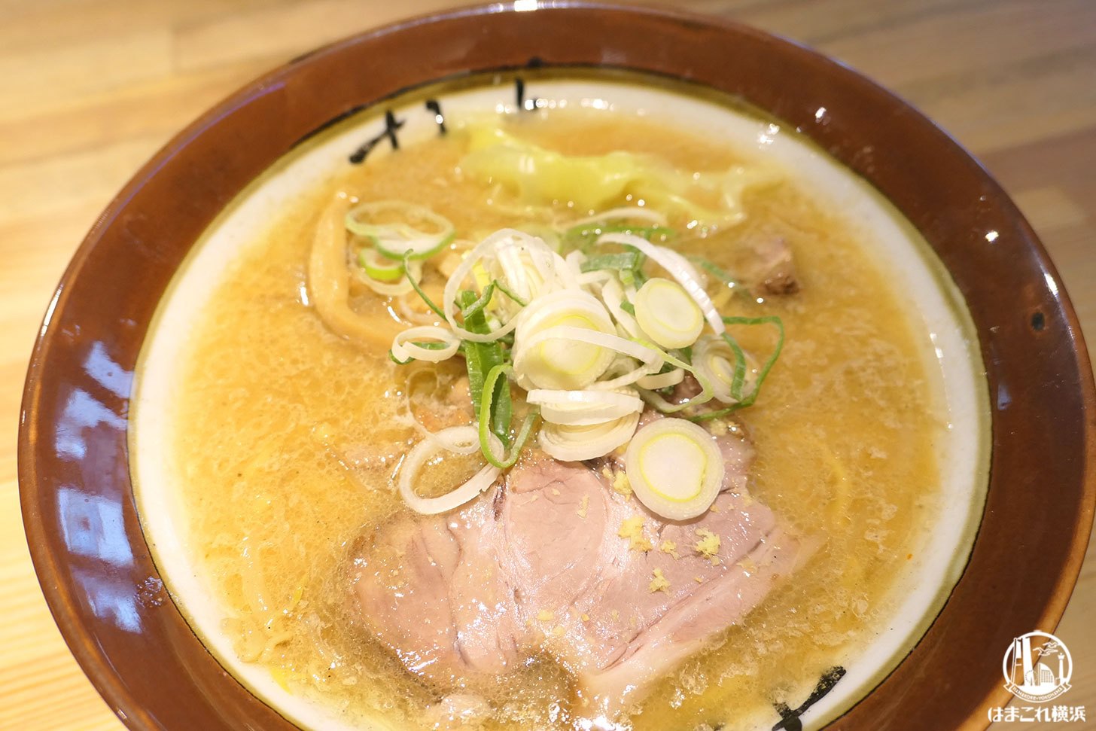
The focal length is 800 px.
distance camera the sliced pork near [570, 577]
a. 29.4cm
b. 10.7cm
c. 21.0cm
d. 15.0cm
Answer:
d. 15.0cm
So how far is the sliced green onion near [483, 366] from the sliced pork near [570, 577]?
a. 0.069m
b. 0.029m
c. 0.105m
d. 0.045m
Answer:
d. 0.045m
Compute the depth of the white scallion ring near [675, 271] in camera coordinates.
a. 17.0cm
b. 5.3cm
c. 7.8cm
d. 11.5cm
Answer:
a. 17.0cm
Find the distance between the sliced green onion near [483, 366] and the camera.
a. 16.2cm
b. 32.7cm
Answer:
a. 16.2cm
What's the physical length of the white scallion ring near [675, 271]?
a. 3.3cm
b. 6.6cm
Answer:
a. 3.3cm
